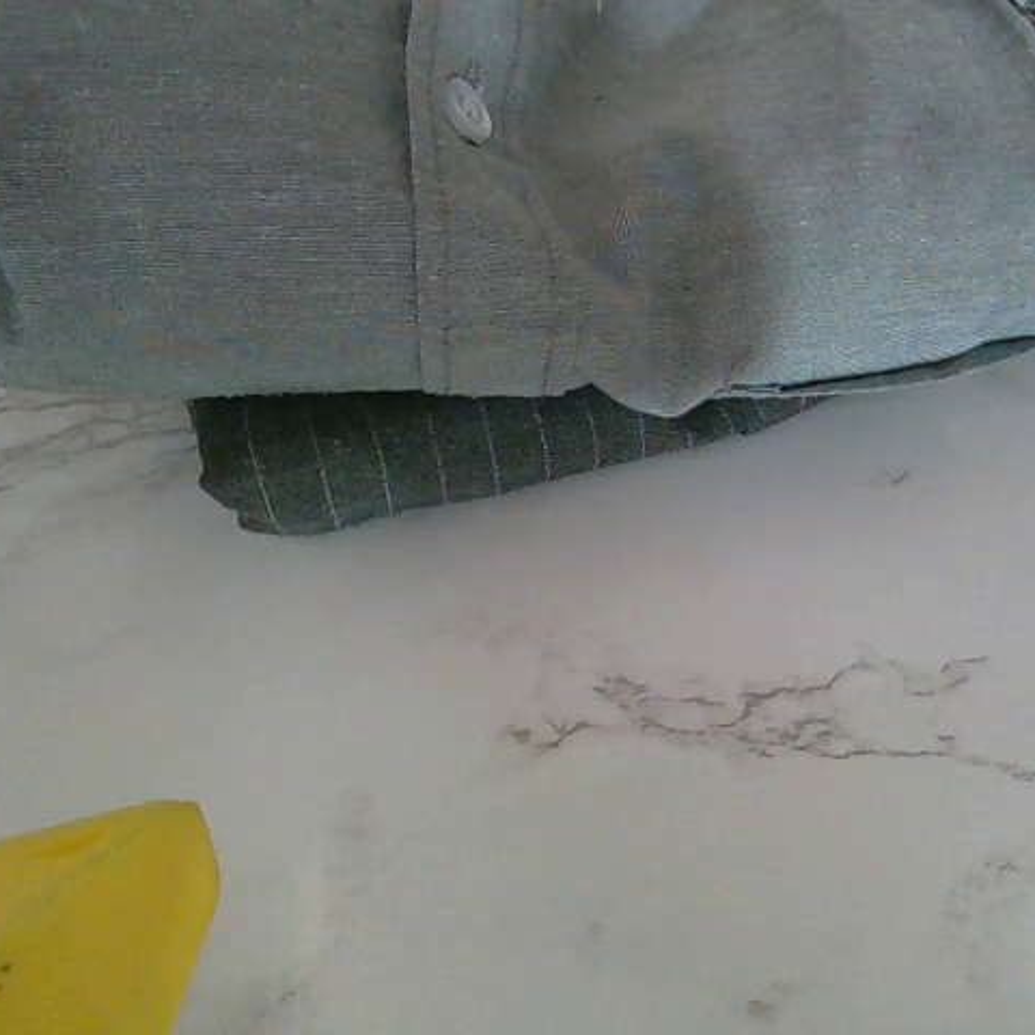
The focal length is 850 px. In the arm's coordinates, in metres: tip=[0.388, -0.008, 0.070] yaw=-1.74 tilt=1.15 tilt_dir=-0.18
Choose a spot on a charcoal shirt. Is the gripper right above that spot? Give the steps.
Charcoal shirt: pixel (391, 464)
Going straight down, the gripper lands at: (624, 979)
Error right in the picture ≈ -0.051 m
Error up in the picture ≈ 0.092 m
Picture right, in the arm's axes = (cos(yaw), sin(yaw)) = (cos(-1.74), sin(-1.74)) = (-0.168, -0.986)
Picture up, in the arm's axes = (-sin(yaw), cos(yaw)) = (0.986, -0.168)
Move = error right * picture right + error up * picture up = -0.051 * (-0.168, -0.986) + 0.092 * (0.986, -0.168) = (0.099, 0.035) m
Target = tip + move = (0.388, -0.008) + (0.099, 0.035) = (0.487, 0.027) m
Length of the move = sqrt(0.099^2 + 0.035^2) = 0.105 m
Lined up (within 0.02 m)? 0.105 >= 0.02, so no
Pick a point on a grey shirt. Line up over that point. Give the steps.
Grey shirt: pixel (585, 195)
Going straight down, the gripper lands at: (624, 979)
Error right in the picture ≈ -0.011 m
Error up in the picture ≈ 0.122 m
Picture right, in the arm's axes = (cos(yaw), sin(yaw)) = (cos(-1.74), sin(-1.74)) = (-0.168, -0.986)
Picture up, in the arm's axes = (-sin(yaw), cos(yaw)) = (0.986, -0.168)
Move = error right * picture right + error up * picture up = -0.011 * (-0.168, -0.986) + 0.122 * (0.986, -0.168) = (0.122, -0.010) m
Target = tip + move = (0.388, -0.008) + (0.122, -0.010) = (0.510, -0.018) m
Length of the move = sqrt(0.122^2 + (-0.010)^2) = 0.122 m
Lined up before moving (within 0.02 m)? 0.122 >= 0.02, so no
